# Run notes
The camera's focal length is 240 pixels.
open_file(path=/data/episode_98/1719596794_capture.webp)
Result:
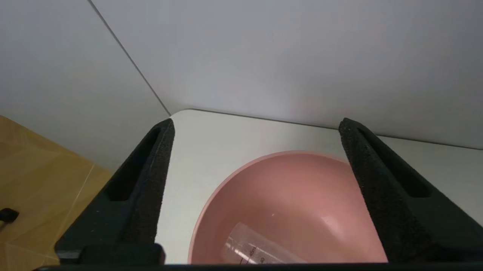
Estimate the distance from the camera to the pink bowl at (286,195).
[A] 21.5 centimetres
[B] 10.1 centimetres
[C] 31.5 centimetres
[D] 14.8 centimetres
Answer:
[A] 21.5 centimetres
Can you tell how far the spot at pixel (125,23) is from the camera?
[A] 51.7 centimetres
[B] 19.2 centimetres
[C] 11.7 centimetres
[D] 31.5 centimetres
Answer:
[B] 19.2 centimetres
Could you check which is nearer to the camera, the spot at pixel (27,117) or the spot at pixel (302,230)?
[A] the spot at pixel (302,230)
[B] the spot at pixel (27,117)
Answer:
[A] the spot at pixel (302,230)
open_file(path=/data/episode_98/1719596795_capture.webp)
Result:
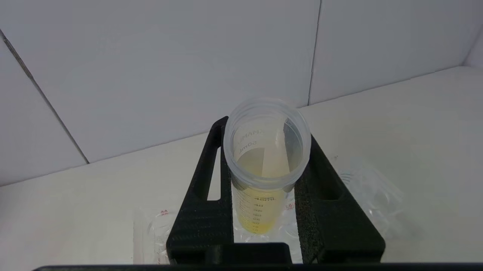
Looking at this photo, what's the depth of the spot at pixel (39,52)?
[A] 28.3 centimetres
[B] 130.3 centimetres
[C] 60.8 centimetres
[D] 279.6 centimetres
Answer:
[A] 28.3 centimetres
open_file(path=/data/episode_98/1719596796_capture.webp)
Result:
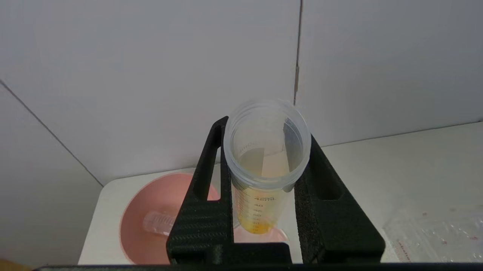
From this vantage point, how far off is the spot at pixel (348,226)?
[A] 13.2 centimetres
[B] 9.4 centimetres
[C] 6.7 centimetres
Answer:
[C] 6.7 centimetres
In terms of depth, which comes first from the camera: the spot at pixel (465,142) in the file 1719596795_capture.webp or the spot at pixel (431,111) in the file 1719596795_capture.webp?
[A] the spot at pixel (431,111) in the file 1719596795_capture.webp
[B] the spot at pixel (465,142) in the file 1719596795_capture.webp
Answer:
[B] the spot at pixel (465,142) in the file 1719596795_capture.webp
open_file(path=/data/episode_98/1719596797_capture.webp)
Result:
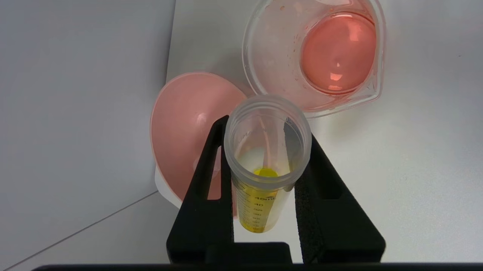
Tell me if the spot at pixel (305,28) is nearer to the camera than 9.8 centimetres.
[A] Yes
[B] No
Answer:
[B] No
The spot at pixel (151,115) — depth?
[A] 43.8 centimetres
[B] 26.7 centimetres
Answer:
[B] 26.7 centimetres
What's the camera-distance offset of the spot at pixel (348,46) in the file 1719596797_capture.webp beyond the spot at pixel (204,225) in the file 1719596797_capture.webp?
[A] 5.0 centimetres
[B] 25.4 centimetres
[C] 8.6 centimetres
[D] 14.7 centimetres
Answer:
[D] 14.7 centimetres
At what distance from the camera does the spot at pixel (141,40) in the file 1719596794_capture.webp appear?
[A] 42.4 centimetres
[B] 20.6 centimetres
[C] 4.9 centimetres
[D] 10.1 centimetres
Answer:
[B] 20.6 centimetres
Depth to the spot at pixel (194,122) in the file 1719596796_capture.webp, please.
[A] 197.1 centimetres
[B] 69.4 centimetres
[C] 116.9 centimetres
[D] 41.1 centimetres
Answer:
[D] 41.1 centimetres
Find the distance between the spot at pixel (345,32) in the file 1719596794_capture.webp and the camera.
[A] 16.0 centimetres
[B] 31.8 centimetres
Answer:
[A] 16.0 centimetres
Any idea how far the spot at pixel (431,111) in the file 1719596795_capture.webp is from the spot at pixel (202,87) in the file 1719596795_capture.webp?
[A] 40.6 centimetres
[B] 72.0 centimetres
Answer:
[A] 40.6 centimetres
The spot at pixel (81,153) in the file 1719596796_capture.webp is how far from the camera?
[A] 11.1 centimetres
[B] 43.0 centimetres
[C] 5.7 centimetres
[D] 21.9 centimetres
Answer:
[B] 43.0 centimetres
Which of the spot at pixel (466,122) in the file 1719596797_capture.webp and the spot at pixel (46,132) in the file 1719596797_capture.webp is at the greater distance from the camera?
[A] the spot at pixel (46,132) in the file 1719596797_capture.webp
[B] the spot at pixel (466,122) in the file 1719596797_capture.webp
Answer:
[A] the spot at pixel (46,132) in the file 1719596797_capture.webp
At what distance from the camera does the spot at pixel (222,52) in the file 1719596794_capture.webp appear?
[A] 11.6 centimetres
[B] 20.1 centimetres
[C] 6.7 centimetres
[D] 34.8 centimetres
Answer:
[B] 20.1 centimetres
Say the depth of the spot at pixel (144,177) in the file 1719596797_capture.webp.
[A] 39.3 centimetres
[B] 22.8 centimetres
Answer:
[A] 39.3 centimetres
